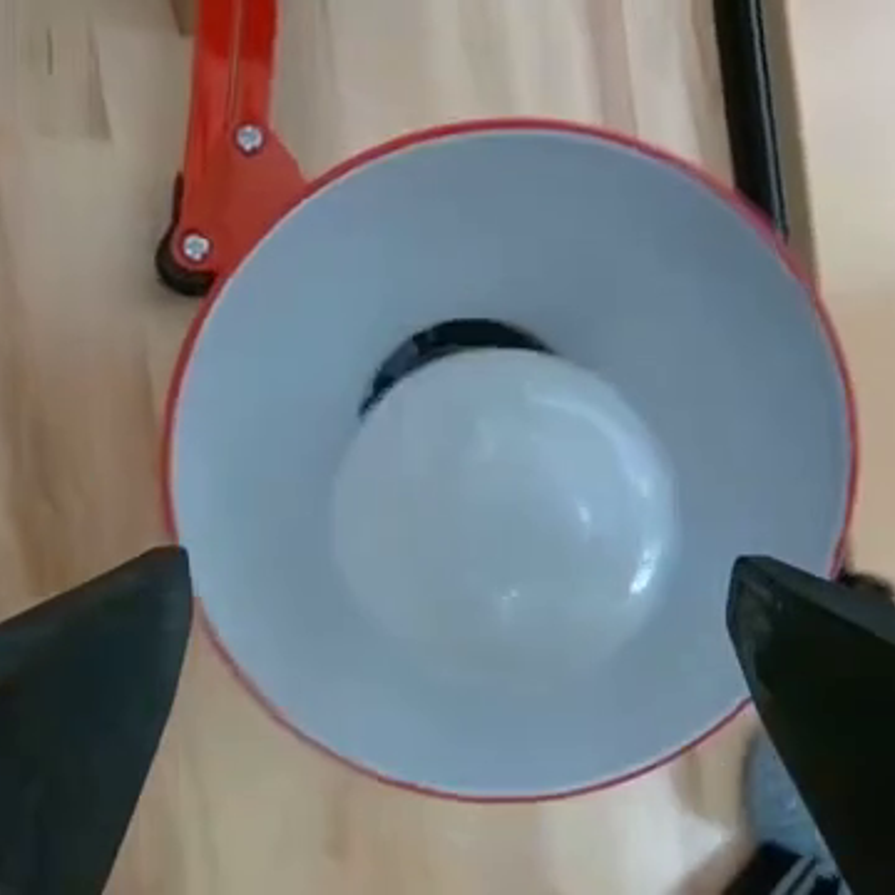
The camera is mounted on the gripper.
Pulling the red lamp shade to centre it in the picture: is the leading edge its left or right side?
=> right
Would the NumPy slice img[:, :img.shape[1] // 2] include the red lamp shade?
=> yes
